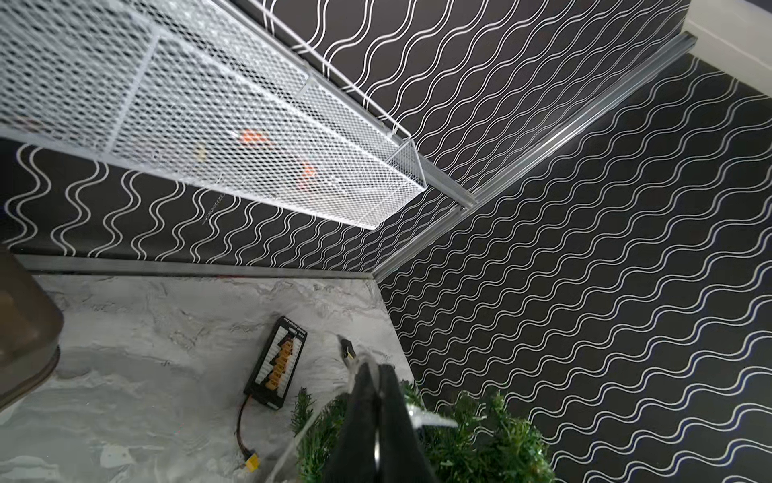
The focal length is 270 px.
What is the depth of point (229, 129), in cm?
19.4
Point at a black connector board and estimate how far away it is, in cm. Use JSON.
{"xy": [272, 374], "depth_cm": 47.5}
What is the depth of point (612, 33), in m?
0.510
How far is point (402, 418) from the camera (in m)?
0.068
